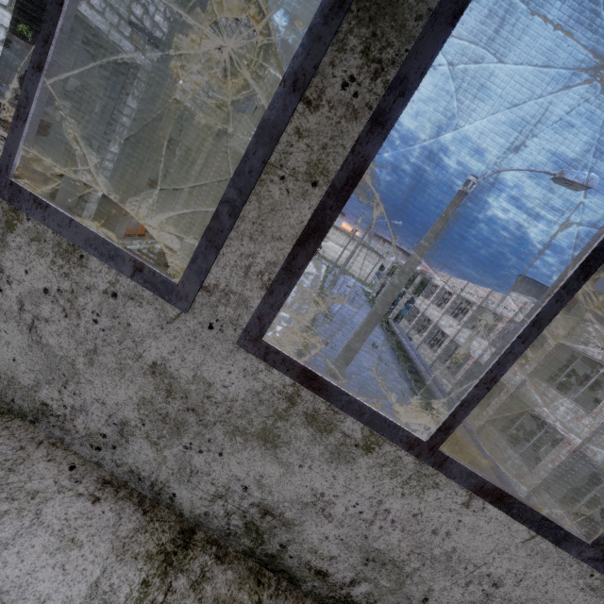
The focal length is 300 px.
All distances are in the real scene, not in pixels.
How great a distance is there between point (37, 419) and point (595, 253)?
6.86ft

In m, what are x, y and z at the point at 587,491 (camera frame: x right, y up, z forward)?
(17.61, -11.67, 18.62)

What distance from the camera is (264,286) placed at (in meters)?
1.02

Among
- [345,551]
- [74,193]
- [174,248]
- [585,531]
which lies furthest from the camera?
[585,531]

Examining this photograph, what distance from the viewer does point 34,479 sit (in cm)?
111

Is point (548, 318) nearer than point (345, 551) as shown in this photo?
Yes

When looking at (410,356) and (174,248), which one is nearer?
(174,248)

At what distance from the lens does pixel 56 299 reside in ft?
3.69

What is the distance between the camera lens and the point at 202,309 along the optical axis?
107 centimetres

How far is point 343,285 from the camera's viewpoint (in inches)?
1950

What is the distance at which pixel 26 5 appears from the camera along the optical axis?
1861cm

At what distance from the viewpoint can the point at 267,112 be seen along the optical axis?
0.91 metres

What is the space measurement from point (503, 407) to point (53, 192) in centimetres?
2352

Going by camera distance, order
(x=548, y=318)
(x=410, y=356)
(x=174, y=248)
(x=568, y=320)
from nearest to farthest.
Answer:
(x=548, y=318), (x=174, y=248), (x=568, y=320), (x=410, y=356)

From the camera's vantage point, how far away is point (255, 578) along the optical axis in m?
1.22

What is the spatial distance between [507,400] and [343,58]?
20.2 metres

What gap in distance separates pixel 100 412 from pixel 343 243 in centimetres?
7509

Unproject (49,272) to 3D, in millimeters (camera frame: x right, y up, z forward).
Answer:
(-923, 109, 1104)

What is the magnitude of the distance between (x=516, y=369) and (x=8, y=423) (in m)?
21.3

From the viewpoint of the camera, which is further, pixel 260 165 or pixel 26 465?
pixel 26 465

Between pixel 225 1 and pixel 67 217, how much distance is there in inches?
460

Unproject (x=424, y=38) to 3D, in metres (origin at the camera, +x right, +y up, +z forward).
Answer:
(0.34, 0.73, 0.83)

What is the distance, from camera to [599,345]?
13.7m
